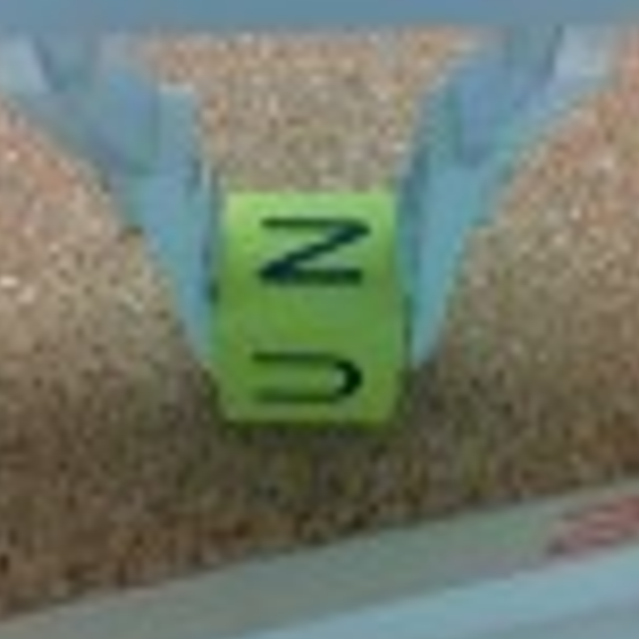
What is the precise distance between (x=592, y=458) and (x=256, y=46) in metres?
0.159

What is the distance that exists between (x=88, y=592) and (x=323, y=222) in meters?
0.084

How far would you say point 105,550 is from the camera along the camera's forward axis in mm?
173

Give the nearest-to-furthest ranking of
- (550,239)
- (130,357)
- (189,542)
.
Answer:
(189,542), (130,357), (550,239)

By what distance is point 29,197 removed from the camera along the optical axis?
0.229 meters

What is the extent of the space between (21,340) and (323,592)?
88mm

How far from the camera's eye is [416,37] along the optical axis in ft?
0.884

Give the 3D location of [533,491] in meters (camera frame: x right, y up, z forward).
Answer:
(0.043, -0.035, 0.179)

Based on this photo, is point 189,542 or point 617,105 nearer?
point 189,542

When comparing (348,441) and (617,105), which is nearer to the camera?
(348,441)

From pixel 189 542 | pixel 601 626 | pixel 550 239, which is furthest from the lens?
pixel 601 626

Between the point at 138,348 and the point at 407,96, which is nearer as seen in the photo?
the point at 138,348

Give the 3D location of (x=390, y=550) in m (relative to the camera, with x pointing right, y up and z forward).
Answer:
(0.015, -0.048, 0.182)

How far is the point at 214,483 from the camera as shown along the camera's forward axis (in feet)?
0.593

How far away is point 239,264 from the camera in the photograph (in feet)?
0.574

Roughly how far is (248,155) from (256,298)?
0.260 feet

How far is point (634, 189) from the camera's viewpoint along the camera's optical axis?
0.753 feet

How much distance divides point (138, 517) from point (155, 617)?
23 millimetres

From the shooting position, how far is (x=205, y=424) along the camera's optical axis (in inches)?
7.44

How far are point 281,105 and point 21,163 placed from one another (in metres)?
0.072

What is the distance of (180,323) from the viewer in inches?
8.06

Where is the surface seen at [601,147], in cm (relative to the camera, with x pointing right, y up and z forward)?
(7.6, 4.7, 24.0)

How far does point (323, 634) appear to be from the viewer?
232 millimetres
